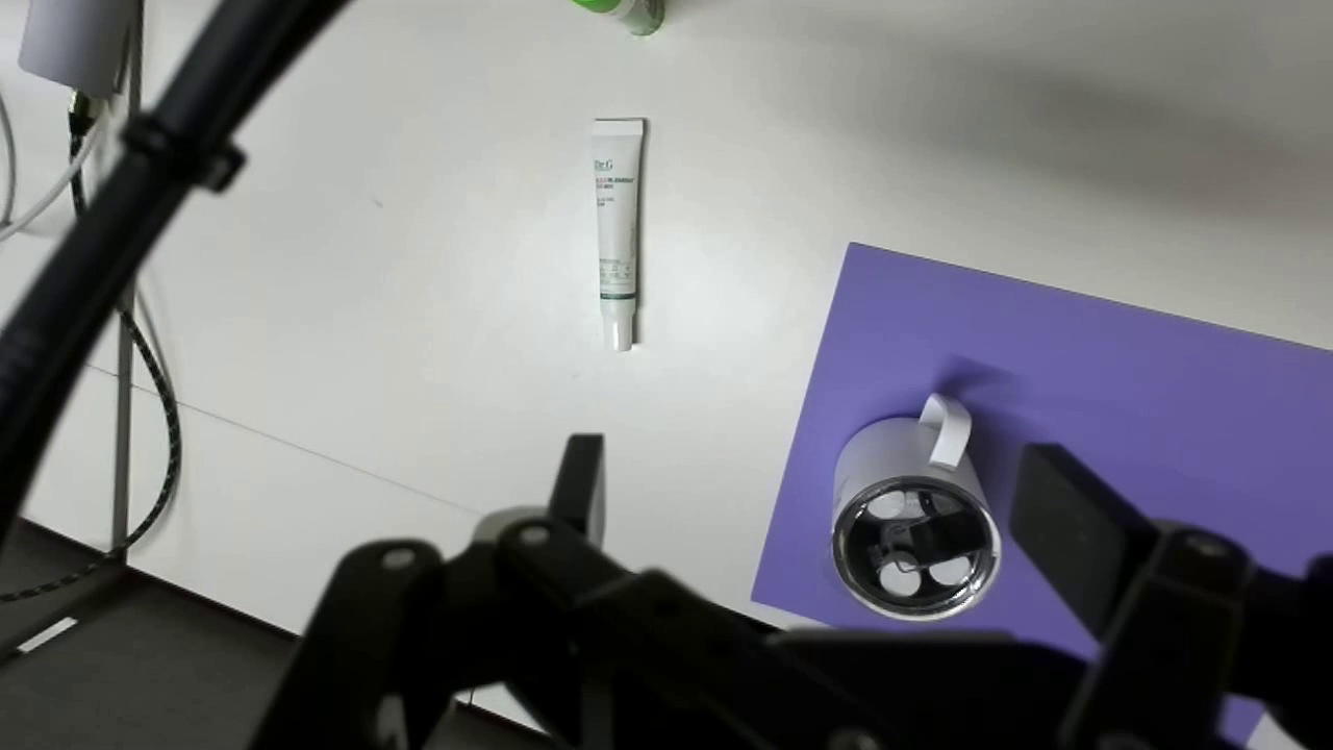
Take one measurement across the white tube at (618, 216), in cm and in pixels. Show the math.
Physical span ≈ 14.2 cm
Endpoints: (618, 120), (618, 350)
Apparent span = 350 − 120 = 230 px
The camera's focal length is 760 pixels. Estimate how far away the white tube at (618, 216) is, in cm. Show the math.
Distance from the camera = focal length × physical span / apparent span = 760 × 14.2 / 230 = 46.9 cm
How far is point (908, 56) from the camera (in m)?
0.42
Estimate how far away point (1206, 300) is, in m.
0.43
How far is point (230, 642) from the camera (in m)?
0.65
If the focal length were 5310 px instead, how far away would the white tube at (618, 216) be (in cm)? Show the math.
Distance from the camera = focal length × physical span / apparent span = 5310 × 14.2 / 230 = 327.8 cm
